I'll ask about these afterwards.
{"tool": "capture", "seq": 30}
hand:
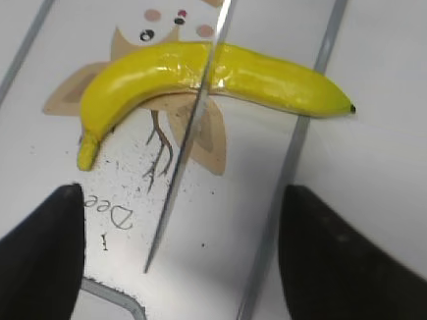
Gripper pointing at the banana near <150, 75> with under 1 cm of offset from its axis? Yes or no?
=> No.
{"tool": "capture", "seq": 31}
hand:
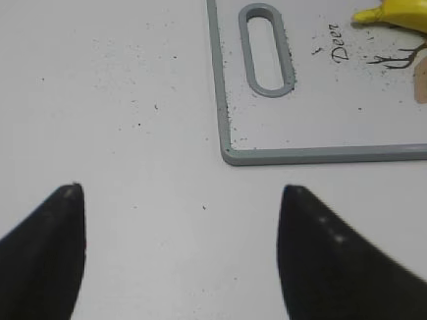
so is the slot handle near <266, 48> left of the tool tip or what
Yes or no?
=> No.
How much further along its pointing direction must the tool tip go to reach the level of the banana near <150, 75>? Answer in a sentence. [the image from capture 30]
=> The axial distance from the jaws to the banana near <150, 75> is 20.1 cm.
